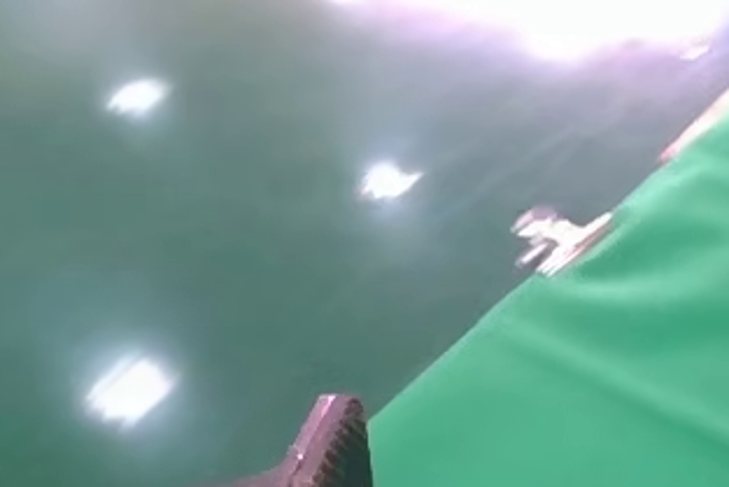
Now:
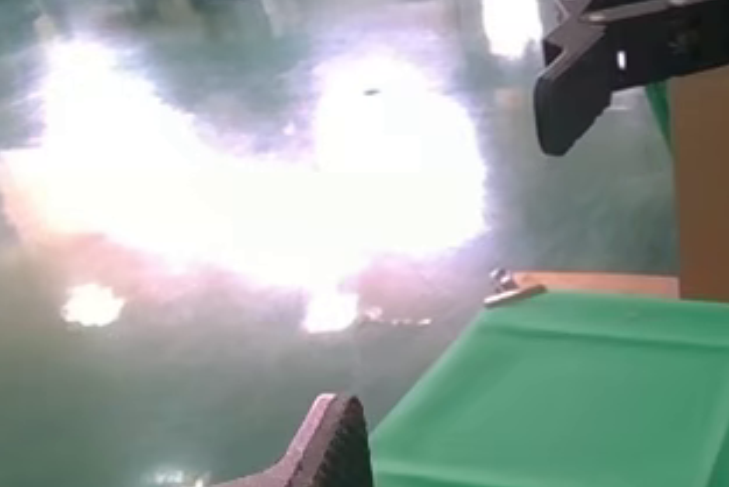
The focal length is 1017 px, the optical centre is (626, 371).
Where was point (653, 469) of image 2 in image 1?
out of view
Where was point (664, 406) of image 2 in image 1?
out of view
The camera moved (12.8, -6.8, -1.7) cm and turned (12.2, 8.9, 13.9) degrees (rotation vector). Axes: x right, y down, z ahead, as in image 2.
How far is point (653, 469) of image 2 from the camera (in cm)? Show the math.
In image 1: out of view, so can't triangulate
Depth by eye: about 87.9 cm
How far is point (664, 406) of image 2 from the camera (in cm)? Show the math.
In image 1: out of view, so can't triangulate
Depth by eye: about 95.7 cm
